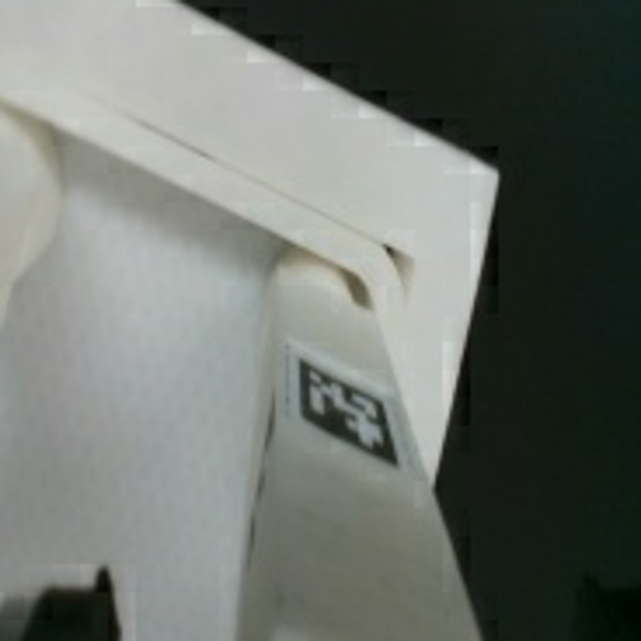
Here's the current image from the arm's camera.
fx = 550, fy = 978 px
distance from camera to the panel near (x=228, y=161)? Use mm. 161
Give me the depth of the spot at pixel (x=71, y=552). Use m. 0.204
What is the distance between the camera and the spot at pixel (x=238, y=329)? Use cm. 19.6
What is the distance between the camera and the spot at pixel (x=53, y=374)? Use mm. 193
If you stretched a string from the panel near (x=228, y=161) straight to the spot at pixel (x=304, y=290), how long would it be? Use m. 0.031
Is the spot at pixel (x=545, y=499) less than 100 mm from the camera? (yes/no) No.
